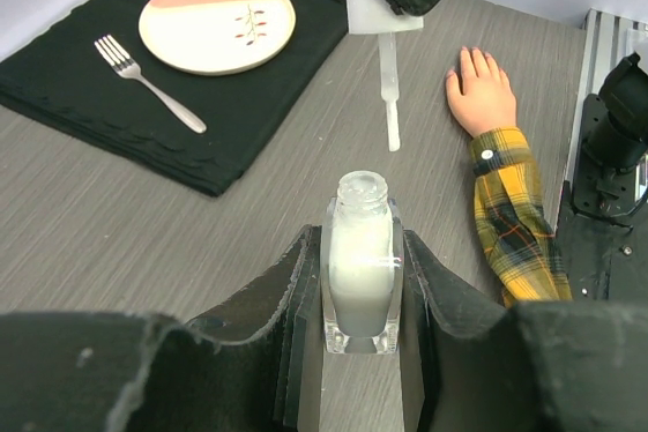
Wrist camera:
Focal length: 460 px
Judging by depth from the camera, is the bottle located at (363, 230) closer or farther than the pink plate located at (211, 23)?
closer
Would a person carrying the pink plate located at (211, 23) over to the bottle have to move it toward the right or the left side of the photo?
right
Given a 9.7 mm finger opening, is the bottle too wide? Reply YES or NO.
YES
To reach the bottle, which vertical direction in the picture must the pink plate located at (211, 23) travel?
down
